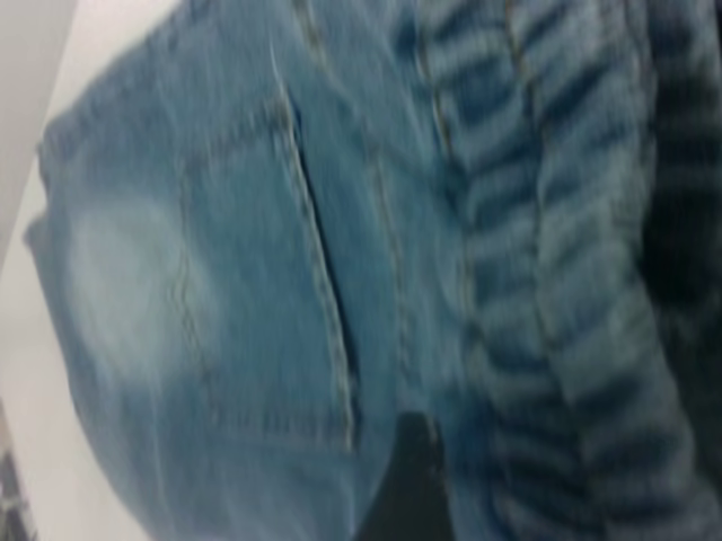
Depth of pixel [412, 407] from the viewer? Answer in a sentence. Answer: In camera coordinates, pixel [412, 407] has a depth of 0.215 m.
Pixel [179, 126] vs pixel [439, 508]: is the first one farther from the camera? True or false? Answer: true
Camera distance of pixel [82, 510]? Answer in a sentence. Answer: The range from the camera to pixel [82, 510] is 0.658 m.
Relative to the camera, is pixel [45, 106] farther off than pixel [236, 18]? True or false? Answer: true
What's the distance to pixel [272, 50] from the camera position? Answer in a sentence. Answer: The distance from the camera to pixel [272, 50] is 0.249 m.
